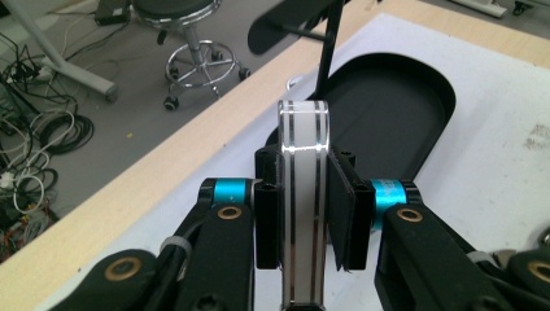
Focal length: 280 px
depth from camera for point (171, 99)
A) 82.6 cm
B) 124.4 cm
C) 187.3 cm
B

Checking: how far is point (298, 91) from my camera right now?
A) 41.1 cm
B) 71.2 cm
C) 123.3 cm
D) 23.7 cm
A

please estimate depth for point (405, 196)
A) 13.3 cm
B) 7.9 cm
B

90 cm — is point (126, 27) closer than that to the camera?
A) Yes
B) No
B

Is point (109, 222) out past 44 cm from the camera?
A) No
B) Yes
A

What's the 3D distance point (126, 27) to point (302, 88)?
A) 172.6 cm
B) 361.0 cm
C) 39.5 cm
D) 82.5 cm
A

